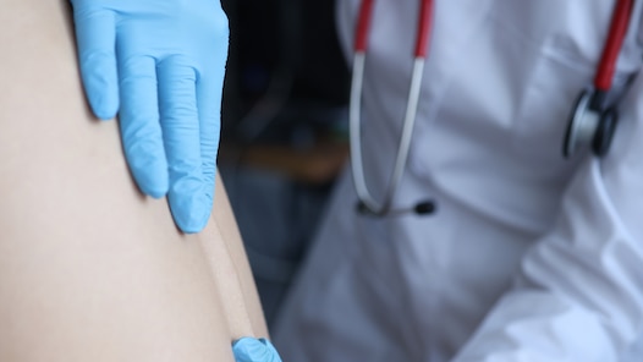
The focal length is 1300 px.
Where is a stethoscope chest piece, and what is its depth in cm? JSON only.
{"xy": [589, 125], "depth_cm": 84.3}
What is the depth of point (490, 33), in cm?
90.4
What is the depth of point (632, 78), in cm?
86.6
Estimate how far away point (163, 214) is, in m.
0.663
